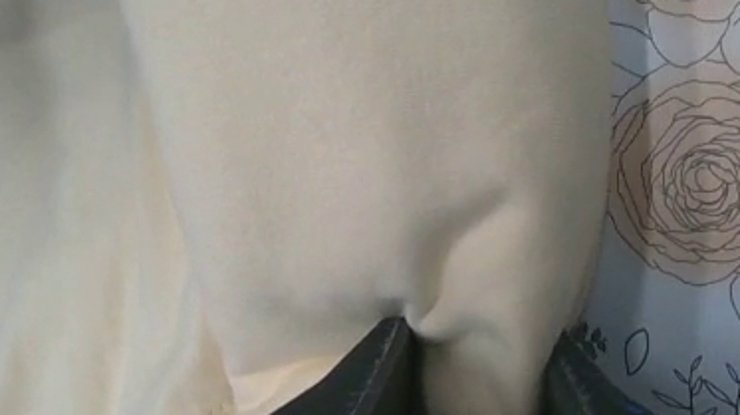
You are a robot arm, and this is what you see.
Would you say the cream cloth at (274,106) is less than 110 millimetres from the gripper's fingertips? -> yes
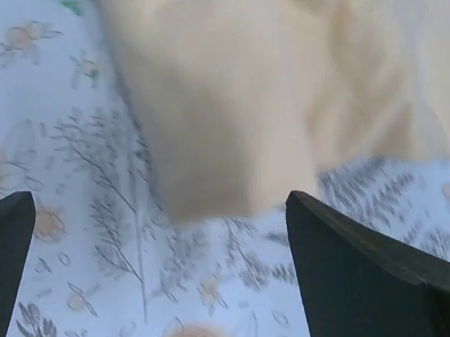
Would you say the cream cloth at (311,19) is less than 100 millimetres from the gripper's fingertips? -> no
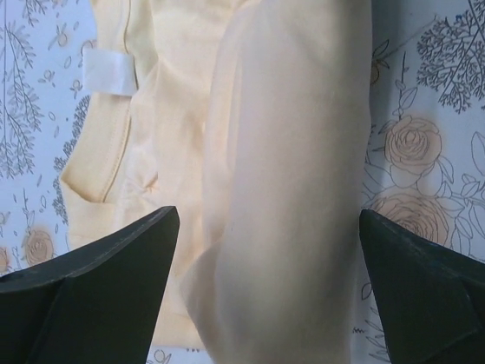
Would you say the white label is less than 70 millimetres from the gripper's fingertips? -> no
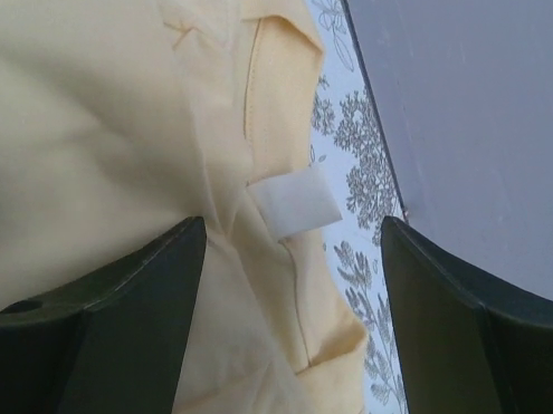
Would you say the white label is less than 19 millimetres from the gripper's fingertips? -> no
